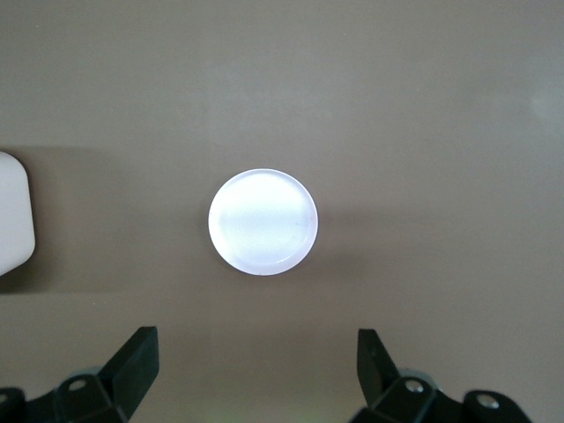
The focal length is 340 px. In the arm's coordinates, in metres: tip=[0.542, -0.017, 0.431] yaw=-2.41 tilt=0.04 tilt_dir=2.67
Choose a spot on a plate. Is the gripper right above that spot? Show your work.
Plate: pixel (263, 211)
Where the gripper would land: (272, 210)
Gap right in the image ≈ -0.015 m
Gap up in the image ≈ -0.002 m
Image right, in the arm's axes = (cos(yaw), sin(yaw)) = (cos(-2.41), sin(-2.41)) = (-0.744, -0.668)
Image up, in the arm's axes = (-sin(yaw), cos(yaw)) = (0.668, -0.744)
Move = gap right × image right + gap up × image up = -0.015 × (-0.744, -0.668) + (-0.002) × (0.668, -0.744) = (0.010, 0.012) m
Target = tip + move = (0.542, -0.017) + (0.010, 0.012) = (0.552, -0.005) m
Length of the move = √(0.010² + 0.012²) = 0.016 m
Lined up (within 0.02 m)? 0.016 < 0.02, so yes
